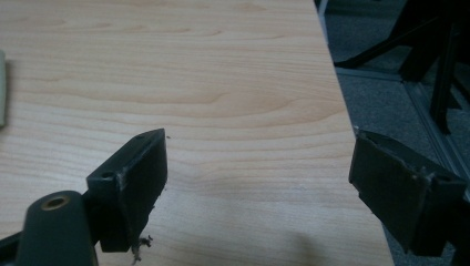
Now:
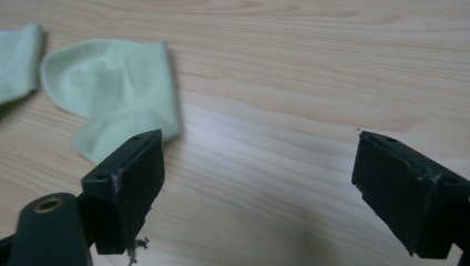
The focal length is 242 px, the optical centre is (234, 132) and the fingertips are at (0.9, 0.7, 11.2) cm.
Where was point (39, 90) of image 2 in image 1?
out of view
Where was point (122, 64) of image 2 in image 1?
out of view
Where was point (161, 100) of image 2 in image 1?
out of view
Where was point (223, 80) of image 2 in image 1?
[63, 81]
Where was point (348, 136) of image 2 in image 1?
[169, 111]
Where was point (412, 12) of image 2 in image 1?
[230, 29]
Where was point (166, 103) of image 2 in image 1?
out of view
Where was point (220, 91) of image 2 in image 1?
[57, 89]
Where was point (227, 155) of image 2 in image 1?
[54, 139]
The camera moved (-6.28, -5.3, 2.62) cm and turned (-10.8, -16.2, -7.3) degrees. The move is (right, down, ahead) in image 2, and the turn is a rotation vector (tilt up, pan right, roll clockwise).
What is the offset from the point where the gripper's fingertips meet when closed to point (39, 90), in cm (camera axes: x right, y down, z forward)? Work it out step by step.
Same point in image 1: out of view, so can't triangulate
Depth ≈ 20.3 cm
Right of the camera ≈ -16.6 cm
Down from the camera ≈ -3.6 cm
Offset = (right, down, depth) − fingertips = (-16.6, -3.6, 20.3) − (0.9, 0.7, 11.2) = (-17.5, -4.3, 9.1) cm
Between the fingers? no
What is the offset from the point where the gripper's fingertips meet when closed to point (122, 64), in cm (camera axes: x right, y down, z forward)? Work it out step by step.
Same point in image 1: out of view, so can't triangulate
Depth ≈ 20.5 cm
Right of the camera = (x − centre x) × depth / focal length = (122 − 234) × 20.5 / 242 = -9.5 cm
Down from the camera = (y − centre y) × depth / focal length = (64 − 132) × 20.5 / 242 = -5.8 cm
Offset = (right, down, depth) − fingertips = (-9.5, -5.8, 20.5) − (0.9, 0.7, 11.2) = (-10.4, -6.5, 9.3) cm
Between the fingers? no
